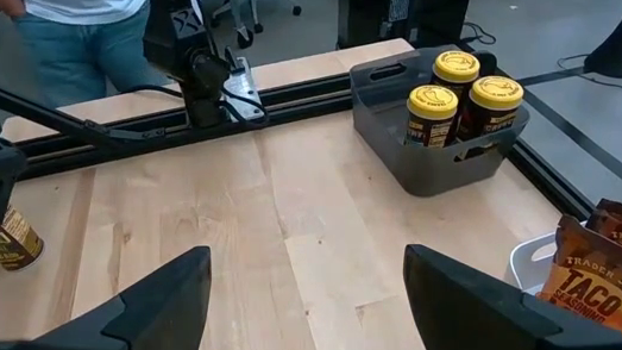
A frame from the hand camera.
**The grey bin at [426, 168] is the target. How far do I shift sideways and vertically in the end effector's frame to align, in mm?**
Right by 160 mm, then down by 68 mm

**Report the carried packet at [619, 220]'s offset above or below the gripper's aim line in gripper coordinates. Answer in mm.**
Down by 58 mm

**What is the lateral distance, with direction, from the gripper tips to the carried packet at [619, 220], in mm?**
Right by 237 mm

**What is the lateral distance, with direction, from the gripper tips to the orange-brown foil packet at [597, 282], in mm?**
Right by 216 mm

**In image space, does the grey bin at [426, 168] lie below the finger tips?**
No

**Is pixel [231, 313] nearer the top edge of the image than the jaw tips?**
No

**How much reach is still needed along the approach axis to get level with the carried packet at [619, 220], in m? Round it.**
About 0.15 m

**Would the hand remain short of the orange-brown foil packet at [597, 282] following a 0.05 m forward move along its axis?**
Yes

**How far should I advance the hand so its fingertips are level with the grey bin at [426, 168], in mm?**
About 310 mm

